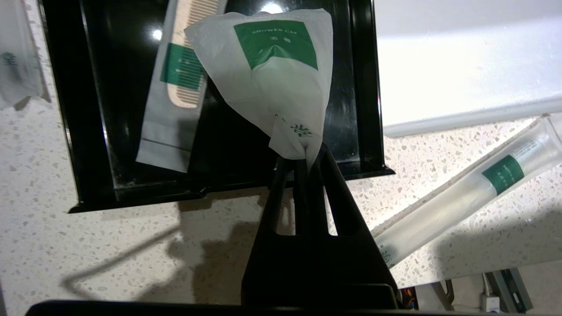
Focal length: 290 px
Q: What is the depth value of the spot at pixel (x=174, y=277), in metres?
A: Close to 0.232 m.
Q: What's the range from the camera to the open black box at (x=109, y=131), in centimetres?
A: That's 21.3 cm.
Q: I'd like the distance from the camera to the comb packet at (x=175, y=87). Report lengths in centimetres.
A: Approximately 20.9 cm.
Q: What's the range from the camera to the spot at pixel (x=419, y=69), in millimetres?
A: Somewhere near 372 mm.
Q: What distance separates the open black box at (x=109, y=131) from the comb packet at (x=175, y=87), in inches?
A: 2.4 in or so.
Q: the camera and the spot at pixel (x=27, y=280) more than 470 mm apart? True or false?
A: false
